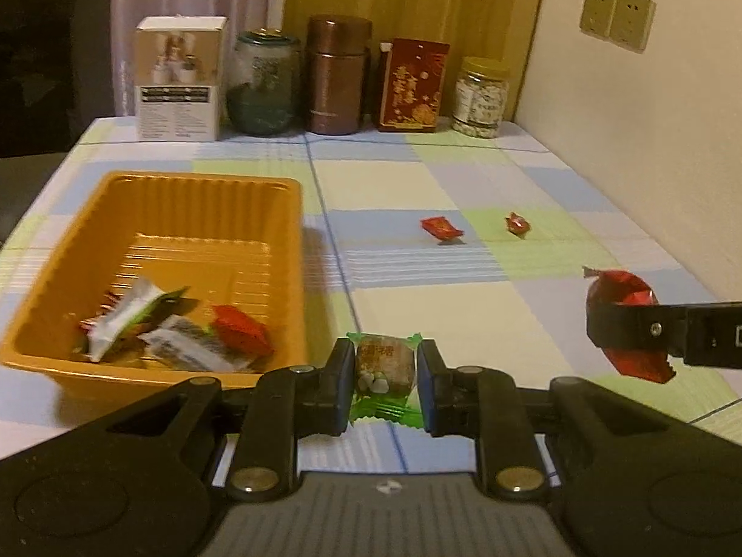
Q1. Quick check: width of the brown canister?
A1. 9.7 cm

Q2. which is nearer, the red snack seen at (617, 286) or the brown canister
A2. the red snack

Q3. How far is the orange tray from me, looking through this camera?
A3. 46.2 cm

